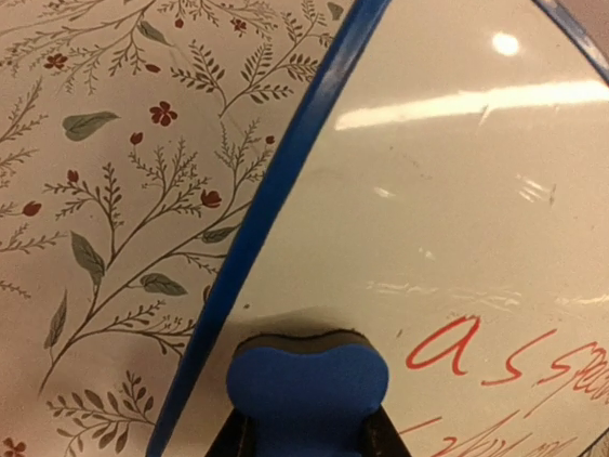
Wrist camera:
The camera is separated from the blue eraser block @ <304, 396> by 7.7 cm.
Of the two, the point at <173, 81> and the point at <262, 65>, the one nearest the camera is the point at <173, 81>.
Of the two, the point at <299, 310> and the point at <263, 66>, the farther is the point at <263, 66>.
